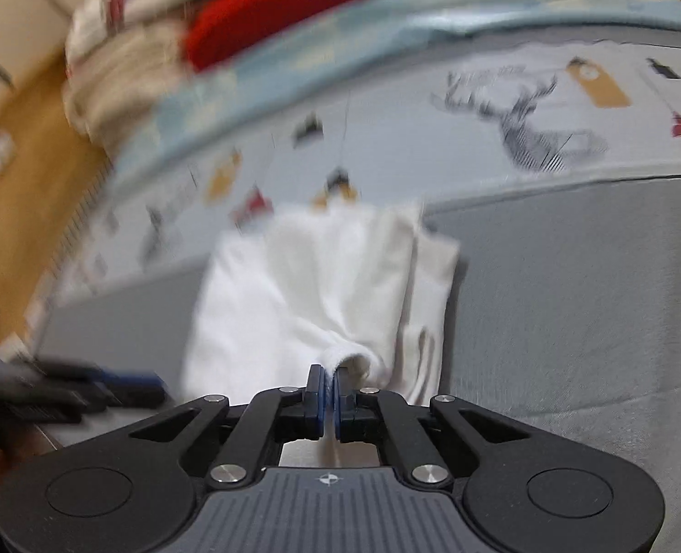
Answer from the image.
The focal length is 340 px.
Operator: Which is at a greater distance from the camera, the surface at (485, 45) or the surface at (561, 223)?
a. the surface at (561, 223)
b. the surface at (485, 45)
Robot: b
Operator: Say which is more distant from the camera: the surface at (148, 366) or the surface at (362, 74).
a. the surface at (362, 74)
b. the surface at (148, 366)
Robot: a
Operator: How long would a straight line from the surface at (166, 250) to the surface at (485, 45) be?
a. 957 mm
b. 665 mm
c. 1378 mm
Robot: b
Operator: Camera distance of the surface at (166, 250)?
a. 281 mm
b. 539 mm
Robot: b
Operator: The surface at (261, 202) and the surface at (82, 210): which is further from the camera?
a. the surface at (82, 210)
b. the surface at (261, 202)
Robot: a
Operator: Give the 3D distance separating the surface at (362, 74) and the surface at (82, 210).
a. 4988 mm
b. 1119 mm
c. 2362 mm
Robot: b
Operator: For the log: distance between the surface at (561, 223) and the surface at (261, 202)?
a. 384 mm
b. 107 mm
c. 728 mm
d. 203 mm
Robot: a
